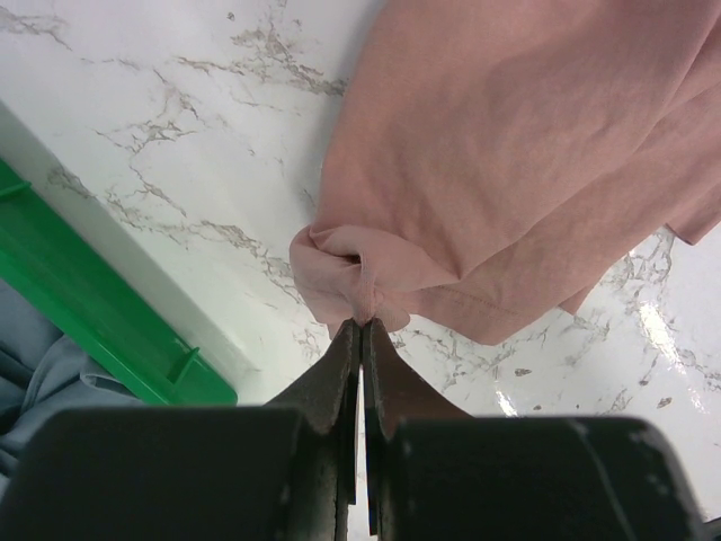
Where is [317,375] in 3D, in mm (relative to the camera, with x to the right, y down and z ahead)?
(-11, 22, 95)

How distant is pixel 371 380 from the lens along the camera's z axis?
9.3cm

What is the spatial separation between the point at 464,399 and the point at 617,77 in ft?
0.68

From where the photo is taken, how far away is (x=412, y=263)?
0.704ft

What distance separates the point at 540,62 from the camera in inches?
7.47

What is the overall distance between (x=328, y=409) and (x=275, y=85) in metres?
0.19

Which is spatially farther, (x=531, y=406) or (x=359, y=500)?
(x=531, y=406)

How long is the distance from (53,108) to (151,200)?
0.06 metres

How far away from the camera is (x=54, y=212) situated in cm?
24.0

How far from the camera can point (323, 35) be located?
0.21 metres

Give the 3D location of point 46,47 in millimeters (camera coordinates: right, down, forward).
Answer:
(-154, -108, 210)

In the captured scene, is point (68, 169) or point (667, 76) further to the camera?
point (68, 169)

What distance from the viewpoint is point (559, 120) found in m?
0.19

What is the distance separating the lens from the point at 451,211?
0.21 metres

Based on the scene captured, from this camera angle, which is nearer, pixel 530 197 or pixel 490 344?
pixel 530 197

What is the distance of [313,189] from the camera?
23.8 centimetres

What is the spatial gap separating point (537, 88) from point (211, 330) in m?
0.22

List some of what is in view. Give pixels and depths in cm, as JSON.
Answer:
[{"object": "dusty-pink t-shirt", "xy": [507, 169], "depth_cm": 20.0}, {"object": "green bin", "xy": [101, 327], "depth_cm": 20.8}, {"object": "marble table", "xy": [169, 135], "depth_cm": 22.7}]
